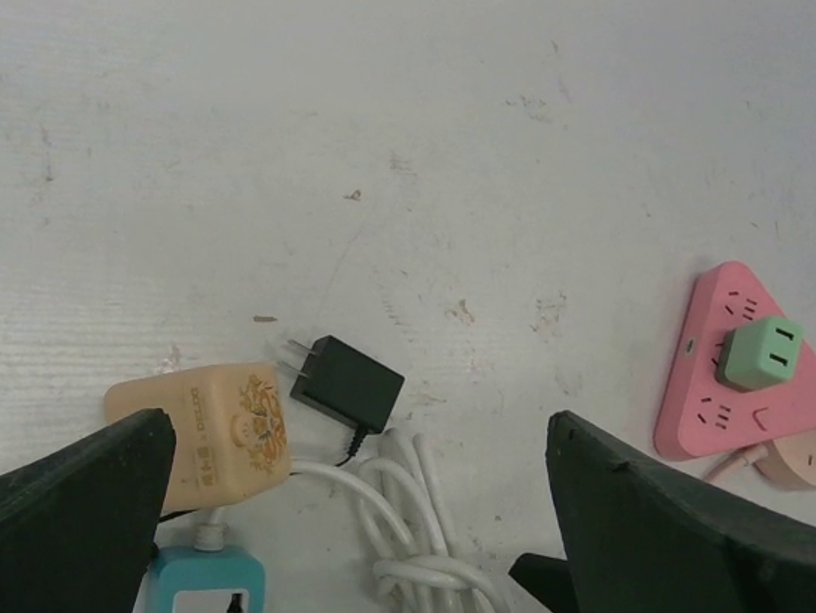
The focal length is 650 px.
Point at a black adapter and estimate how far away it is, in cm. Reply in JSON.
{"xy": [347, 383], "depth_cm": 33.7}
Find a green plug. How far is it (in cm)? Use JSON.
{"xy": [759, 353], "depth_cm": 40.1}
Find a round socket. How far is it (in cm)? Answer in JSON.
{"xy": [803, 464], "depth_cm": 46.9}
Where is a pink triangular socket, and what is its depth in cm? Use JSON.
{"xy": [707, 387], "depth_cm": 43.9}
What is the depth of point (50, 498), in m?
0.10
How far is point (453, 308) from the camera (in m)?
0.40
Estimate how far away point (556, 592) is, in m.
0.31
